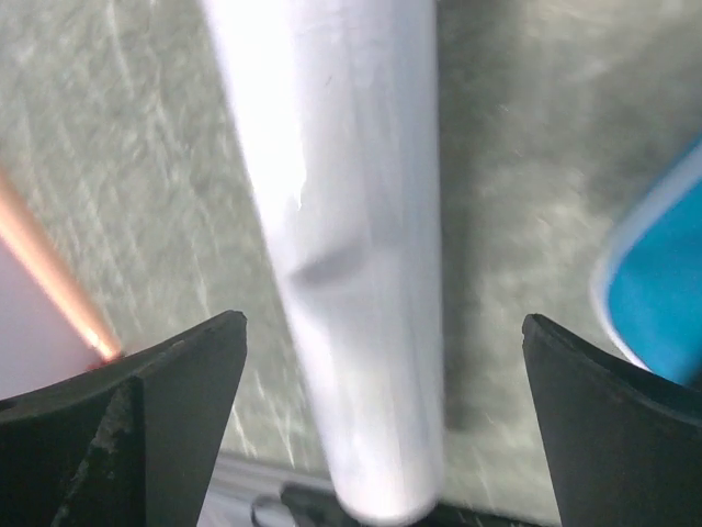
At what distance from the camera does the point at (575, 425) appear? 0.099 meters or so.
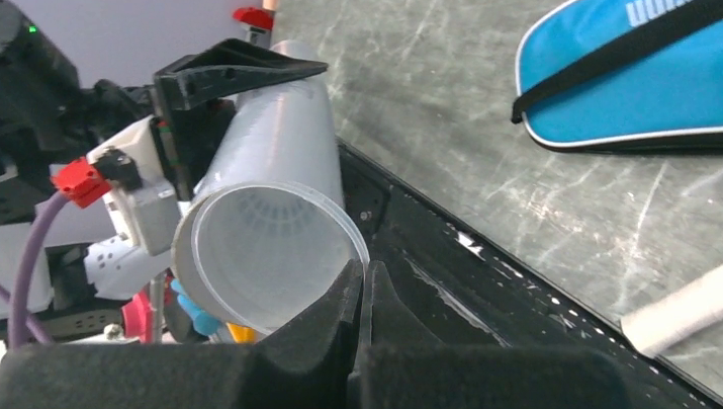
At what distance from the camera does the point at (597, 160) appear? 0.314 meters or so.
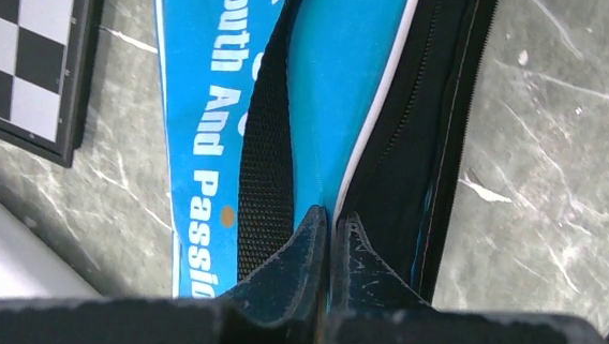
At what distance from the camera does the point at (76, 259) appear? 0.407 meters or so.
